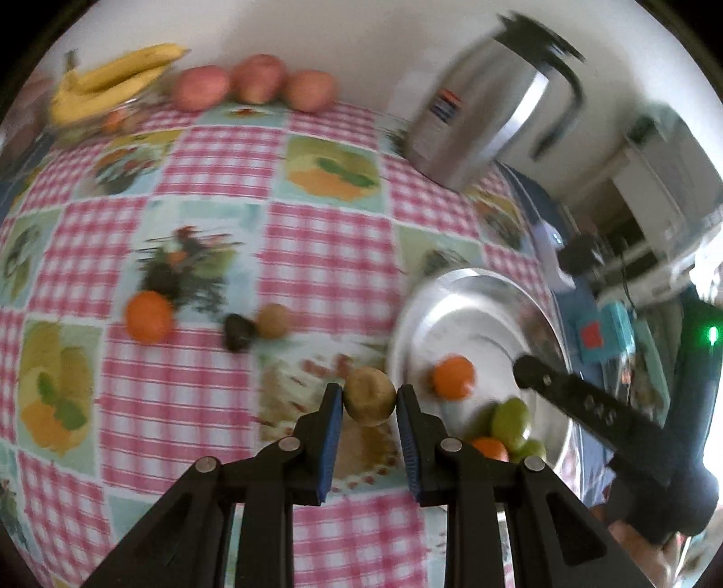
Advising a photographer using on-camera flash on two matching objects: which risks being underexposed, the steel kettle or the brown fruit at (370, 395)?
the steel kettle
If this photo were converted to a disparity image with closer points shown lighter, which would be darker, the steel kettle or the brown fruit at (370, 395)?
the steel kettle
